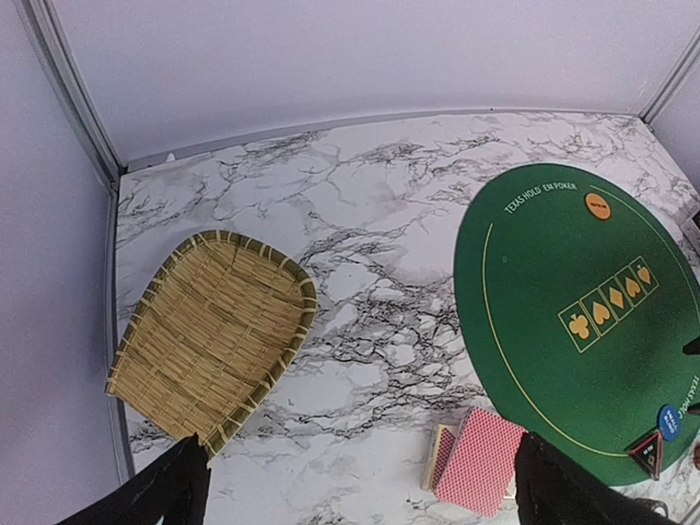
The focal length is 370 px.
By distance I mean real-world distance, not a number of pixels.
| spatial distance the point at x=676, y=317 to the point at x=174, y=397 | 66.9 cm. |
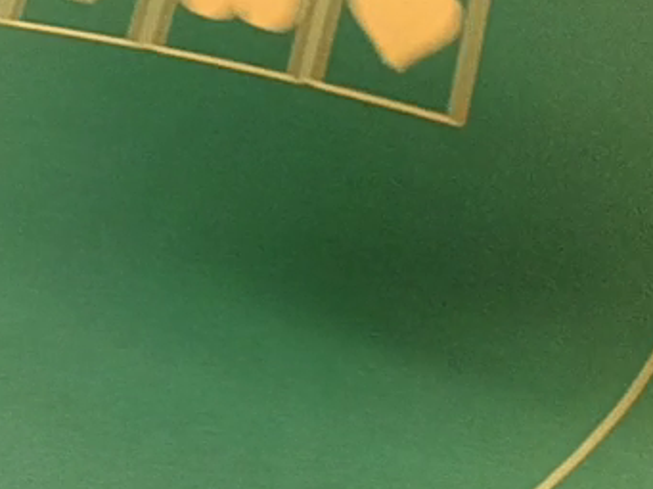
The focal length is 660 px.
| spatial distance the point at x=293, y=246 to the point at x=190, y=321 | 3.5 cm. |
